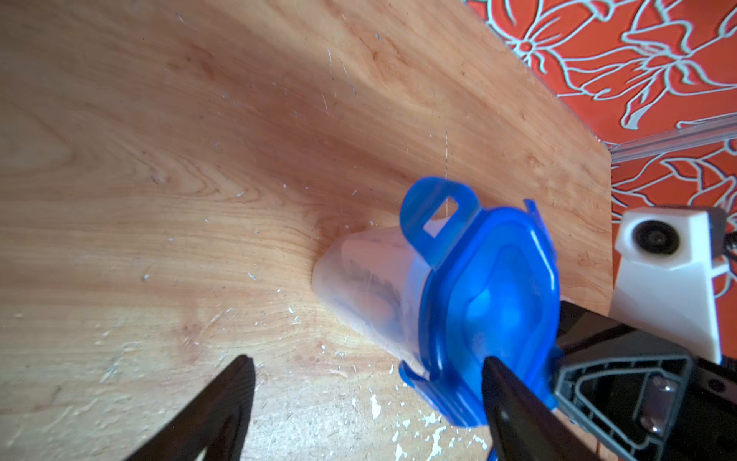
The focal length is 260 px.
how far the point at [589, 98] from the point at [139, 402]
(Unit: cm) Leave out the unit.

78.4

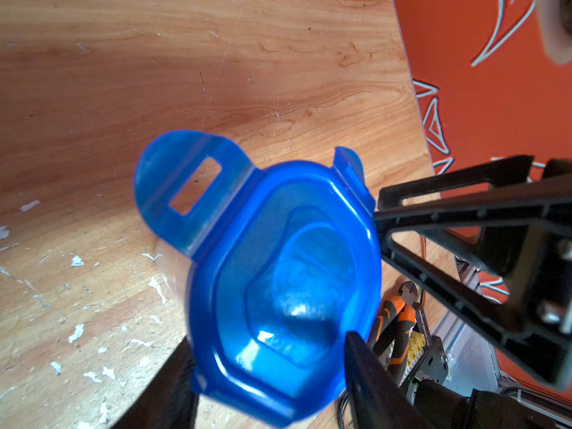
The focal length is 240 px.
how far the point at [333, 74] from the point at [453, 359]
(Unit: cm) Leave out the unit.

50.6

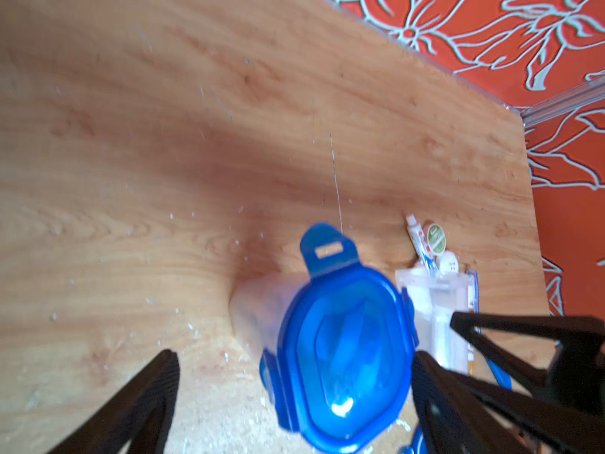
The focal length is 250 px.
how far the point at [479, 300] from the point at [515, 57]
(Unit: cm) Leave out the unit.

44.9

